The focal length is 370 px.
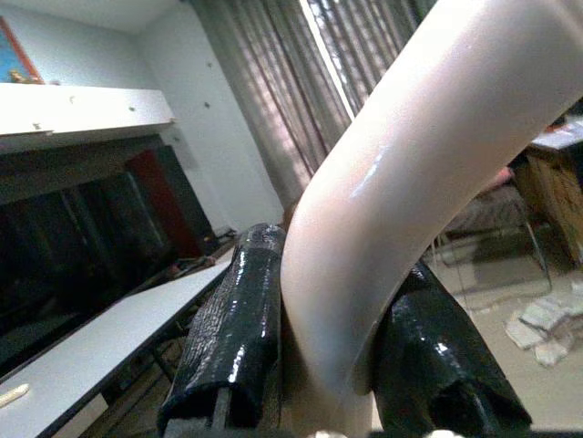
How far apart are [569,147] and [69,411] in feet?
4.26

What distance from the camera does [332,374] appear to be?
6.4 cm

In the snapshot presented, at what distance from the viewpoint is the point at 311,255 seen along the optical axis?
0.06 m

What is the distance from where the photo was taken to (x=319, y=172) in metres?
0.07

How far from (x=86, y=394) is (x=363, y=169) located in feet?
3.29

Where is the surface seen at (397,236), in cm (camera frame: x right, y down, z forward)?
(1.7, 0.4, 5.9)

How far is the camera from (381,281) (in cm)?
6.1

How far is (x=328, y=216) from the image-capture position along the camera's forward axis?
0.06 metres

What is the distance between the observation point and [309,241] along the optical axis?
65 millimetres

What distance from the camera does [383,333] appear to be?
0.06 metres

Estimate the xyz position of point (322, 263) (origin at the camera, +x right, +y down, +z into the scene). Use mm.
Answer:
(6, 8, 61)

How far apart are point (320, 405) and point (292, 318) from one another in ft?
0.05

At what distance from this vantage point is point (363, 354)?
6.4 centimetres

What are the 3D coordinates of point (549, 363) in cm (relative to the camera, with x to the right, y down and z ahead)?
(79.9, 46.2, 112.5)

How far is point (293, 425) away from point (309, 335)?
17 mm

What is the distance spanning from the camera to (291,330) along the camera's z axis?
6.5cm
